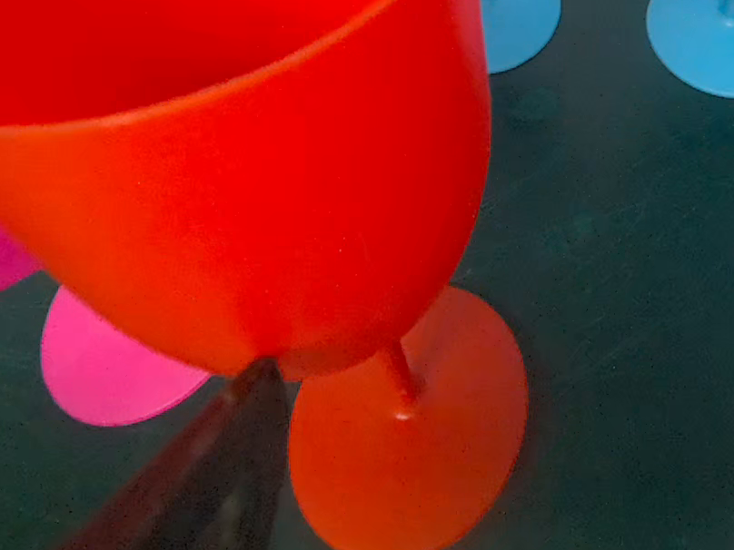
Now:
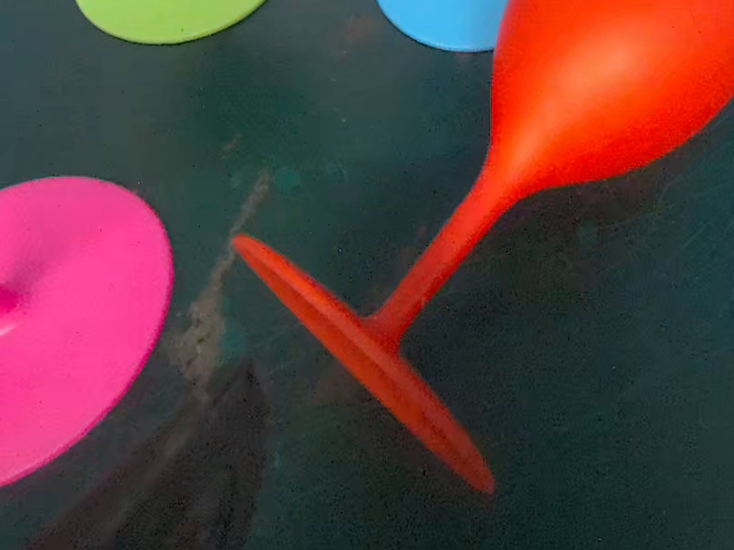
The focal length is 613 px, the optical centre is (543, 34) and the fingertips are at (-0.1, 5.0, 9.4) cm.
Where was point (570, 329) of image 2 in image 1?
[569, 300]
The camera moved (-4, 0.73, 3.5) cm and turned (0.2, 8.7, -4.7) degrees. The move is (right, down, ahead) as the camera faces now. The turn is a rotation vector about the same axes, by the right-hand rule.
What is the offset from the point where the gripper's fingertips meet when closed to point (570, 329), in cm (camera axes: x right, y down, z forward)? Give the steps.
Same point in image 1: (569, 300)
Lens distortion: small
With the camera's turn undone = (569, 300) rotated by (-0.2, -8.7, 4.7) degrees = (453, 302)
Parallax in x = 453 - 570 = -117 px
Pixels from centre = 453 - 543 = -90 px
Depth = (focal length × move right - pixels from centre × move ahead) / parallax = (613 × (-4) - (-90) × 3.5) / (-117) = (-2452 - (-315)) / (-117) = -2137 / (-117) = 18.3 cm
Right of the camera ≈ 0.8 cm
Down from the camera ≈ 8.3 cm
Offset = (right, down, depth) - fingertips = (0.8, 8.3, 18.3) - (-0.1, 5.0, 9.4) = (0.9, 3.3, 8.9) cm
Between the fingers? no
